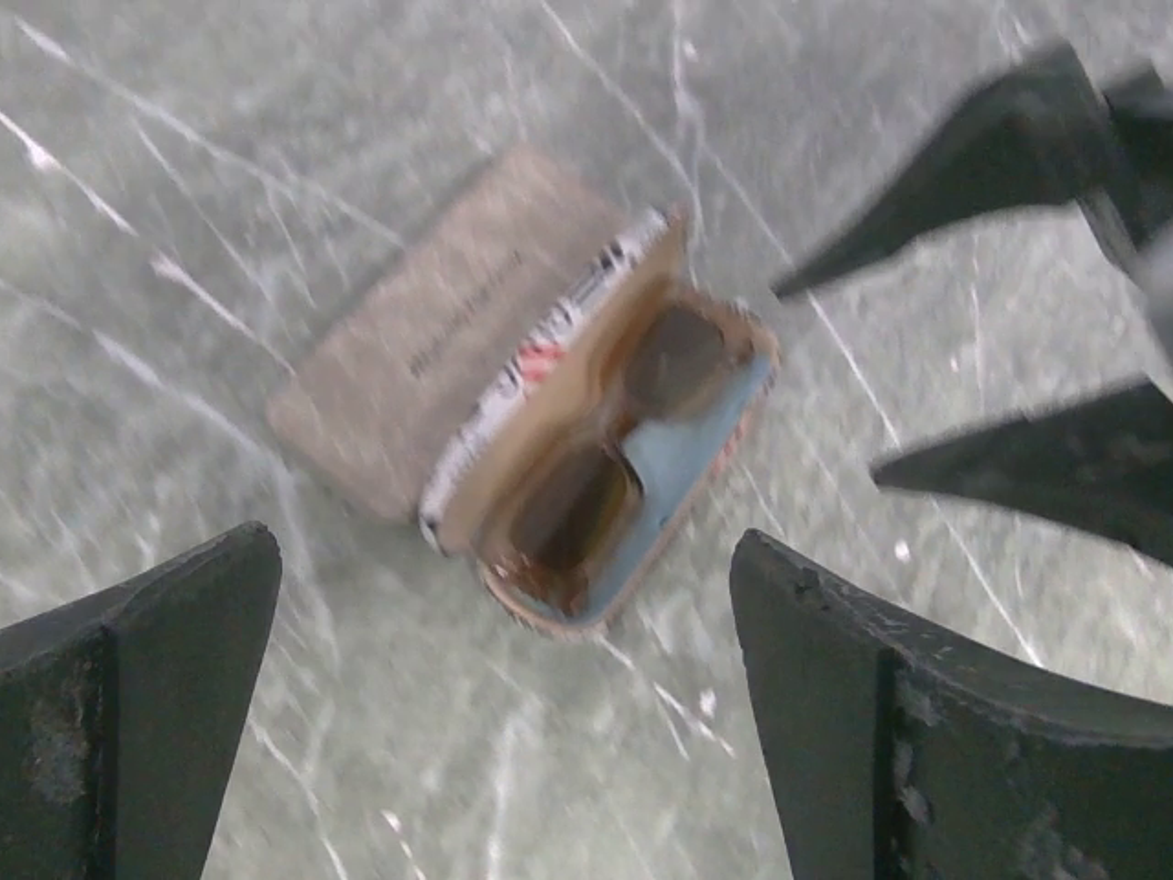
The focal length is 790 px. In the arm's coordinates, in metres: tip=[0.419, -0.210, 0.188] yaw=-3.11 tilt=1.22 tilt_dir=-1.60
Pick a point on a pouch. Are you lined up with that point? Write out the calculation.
Pouch: at (451, 389)
Going straight down, the gripper lands at: (446, 627)
Gap right in the image ≈ -0.004 m
Gap up in the image ≈ 0.084 m
Image right, in the arm's axes = (cos(yaw), sin(yaw)) = (cos(-3.11), sin(-3.11)) = (-1.000, -0.032)
Image up, in the arm's axes = (-sin(yaw), cos(yaw)) = (0.032, -1.000)
Move = gap right × image right + gap up × image up = -0.004 × (-1.000, -0.032) + 0.084 × (0.032, -1.000) = (0.007, -0.084) m
Target = tip + move = (0.419, -0.210) + (0.007, -0.084) = (0.426, -0.294) m
Distance to move = √(0.007² + (-0.084)²) = 0.084 m
Lined up (within 0.02 m)? 0.084 ≥ 0.02, so no
